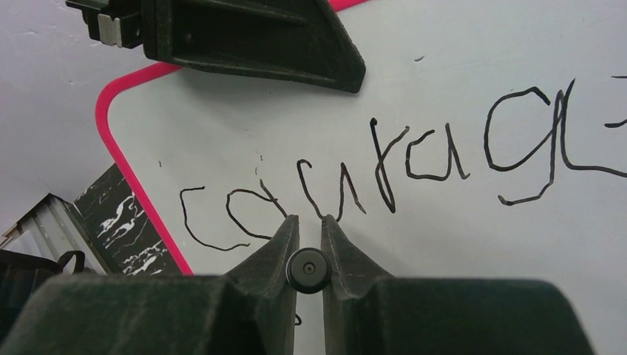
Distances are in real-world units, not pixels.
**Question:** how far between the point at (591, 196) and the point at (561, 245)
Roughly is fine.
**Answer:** 30 millimeters.

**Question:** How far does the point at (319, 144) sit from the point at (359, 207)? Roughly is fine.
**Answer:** 40 millimeters.

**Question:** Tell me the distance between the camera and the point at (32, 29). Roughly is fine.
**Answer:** 474 millimeters.

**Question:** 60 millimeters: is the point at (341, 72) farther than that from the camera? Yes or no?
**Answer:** Yes.

